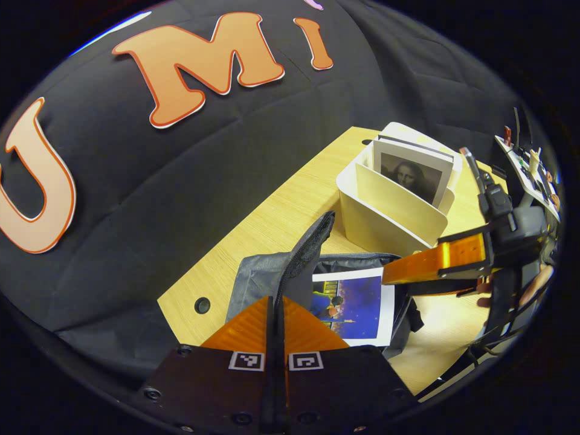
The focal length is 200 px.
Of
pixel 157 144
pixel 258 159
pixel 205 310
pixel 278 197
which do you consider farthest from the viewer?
pixel 278 197

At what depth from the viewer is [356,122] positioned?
877mm

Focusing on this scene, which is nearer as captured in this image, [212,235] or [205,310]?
[205,310]

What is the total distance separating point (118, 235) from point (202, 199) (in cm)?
23.2

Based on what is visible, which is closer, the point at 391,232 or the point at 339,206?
the point at 391,232

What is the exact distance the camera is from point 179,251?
1.499ft

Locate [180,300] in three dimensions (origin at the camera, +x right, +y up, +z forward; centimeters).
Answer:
(-31.9, -28.3, 45.8)

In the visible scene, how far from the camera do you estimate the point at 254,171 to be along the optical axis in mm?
535

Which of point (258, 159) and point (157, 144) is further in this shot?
point (258, 159)

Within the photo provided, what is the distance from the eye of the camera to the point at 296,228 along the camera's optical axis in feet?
1.791

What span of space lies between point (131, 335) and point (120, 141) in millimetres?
691

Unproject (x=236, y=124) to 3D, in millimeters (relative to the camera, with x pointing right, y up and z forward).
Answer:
(-121, 253, 397)

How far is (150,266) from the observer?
1.297 ft

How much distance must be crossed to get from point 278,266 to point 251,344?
0.363 metres

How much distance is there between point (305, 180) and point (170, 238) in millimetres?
481

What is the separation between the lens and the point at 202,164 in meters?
0.387

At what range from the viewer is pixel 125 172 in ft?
0.821

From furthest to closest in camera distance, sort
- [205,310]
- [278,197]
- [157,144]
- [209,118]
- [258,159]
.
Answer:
[278,197] > [258,159] > [205,310] > [209,118] > [157,144]

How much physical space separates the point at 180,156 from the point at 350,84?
2.625ft

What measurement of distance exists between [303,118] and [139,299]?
843 millimetres

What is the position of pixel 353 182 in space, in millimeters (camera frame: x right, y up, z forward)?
(138, 85, 398)

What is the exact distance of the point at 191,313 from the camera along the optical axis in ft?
1.395

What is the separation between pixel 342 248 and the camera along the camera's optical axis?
477 mm
